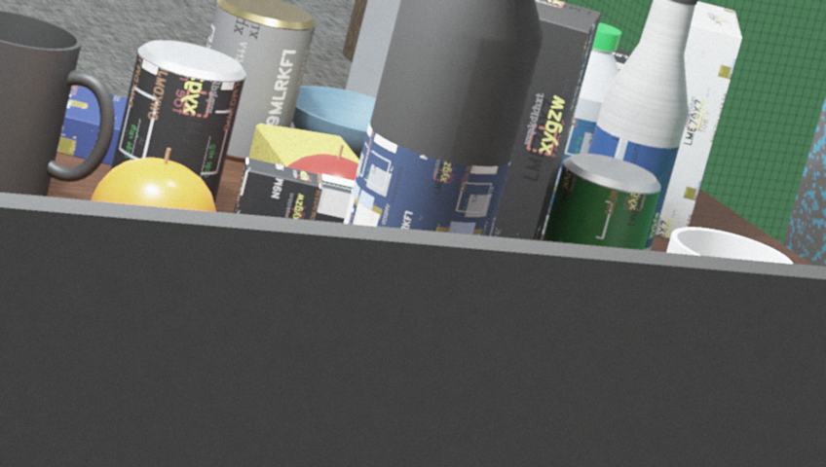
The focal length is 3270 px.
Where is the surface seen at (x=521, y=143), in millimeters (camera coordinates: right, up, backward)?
(69, 57, -2071)

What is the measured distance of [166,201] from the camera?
204.0cm

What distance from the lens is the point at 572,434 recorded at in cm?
160.2

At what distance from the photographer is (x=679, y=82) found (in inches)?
88.79

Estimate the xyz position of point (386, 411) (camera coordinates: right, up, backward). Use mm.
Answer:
(-13, -84, -1548)

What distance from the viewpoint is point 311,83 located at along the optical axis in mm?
5493

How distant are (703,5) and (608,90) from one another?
271 millimetres

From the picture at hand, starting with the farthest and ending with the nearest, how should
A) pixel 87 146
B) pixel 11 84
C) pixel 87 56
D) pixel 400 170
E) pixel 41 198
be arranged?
pixel 87 56, pixel 87 146, pixel 11 84, pixel 400 170, pixel 41 198

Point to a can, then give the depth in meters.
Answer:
[181,108], 2.170 meters

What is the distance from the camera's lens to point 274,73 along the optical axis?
7.770 feet

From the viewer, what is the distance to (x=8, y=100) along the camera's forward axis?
2.119m

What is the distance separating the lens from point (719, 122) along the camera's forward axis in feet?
15.412

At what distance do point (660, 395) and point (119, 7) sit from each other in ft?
13.535

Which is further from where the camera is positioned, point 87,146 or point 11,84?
point 87,146

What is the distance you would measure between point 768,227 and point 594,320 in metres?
3.253

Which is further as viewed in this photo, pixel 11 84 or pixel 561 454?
pixel 11 84

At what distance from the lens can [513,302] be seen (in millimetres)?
1558

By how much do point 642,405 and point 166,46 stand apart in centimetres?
68.8
